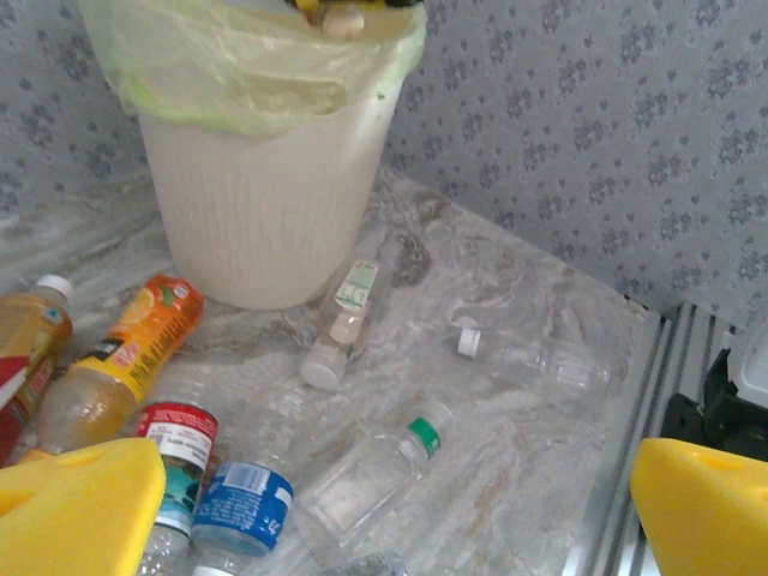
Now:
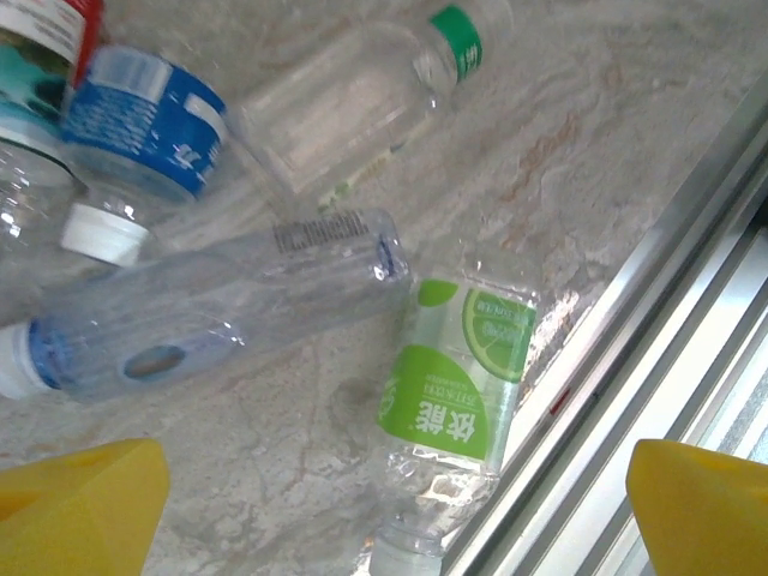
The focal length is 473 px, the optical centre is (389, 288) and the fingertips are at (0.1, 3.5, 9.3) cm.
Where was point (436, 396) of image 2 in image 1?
out of view
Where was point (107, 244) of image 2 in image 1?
out of view
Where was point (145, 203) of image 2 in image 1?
[239, 560]
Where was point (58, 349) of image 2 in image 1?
out of view
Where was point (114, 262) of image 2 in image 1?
out of view
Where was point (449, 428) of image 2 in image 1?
out of view
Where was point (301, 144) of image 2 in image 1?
[344, 514]
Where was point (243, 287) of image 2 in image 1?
out of view
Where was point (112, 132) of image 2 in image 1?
[235, 516]
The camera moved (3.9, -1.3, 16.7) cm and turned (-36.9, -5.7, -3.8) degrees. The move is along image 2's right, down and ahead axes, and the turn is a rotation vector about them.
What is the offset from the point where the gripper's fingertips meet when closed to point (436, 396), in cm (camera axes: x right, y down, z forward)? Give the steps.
In image 1: out of view, so can't triangulate
Estimated depth ≈ 20.2 cm
Right of the camera = (x - centre x) × depth / focal length = (436 - 389) × 20.2 / 473 = 2.0 cm
Down from the camera = (y - centre y) × depth / focal length = (396 - 288) × 20.2 / 473 = 4.6 cm
From the fingertips = (right, down, depth) - fingertips = (2.0, 4.6, 20.2) - (0.1, 3.5, 9.3) = (1.9, 1.1, 10.9) cm
Between the fingers? no
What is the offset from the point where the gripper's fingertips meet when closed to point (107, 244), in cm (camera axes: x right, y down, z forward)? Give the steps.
In image 1: out of view, so can't triangulate
Estimated depth ≈ 20.2 cm
Right of the camera ≈ -12.2 cm
Down from the camera ≈ -1.9 cm
From the fingertips = (right, down, depth) - fingertips = (-12.2, -1.9, 20.2) - (0.1, 3.5, 9.3) = (-12.3, -5.4, 10.9) cm
Between the fingers? no
